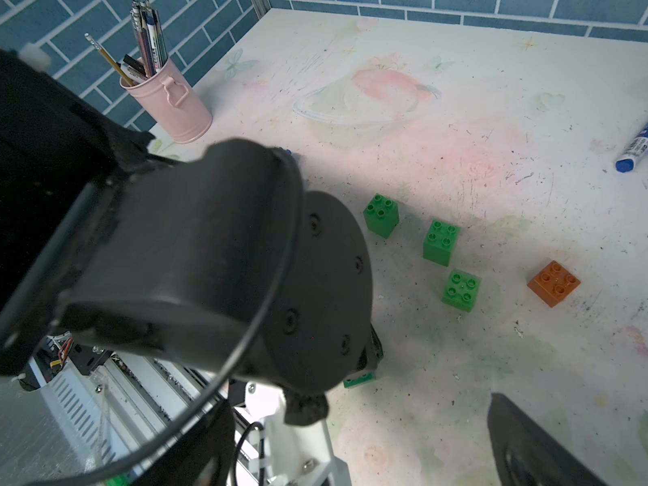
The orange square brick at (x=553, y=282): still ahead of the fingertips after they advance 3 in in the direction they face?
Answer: Yes.
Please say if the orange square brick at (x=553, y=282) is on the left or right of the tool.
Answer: Right.
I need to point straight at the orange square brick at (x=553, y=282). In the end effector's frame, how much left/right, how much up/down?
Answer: 8.0 in to the right and 2.5 in down.
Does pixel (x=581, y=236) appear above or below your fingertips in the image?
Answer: Above.
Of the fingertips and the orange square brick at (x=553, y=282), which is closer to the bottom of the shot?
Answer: The fingertips.
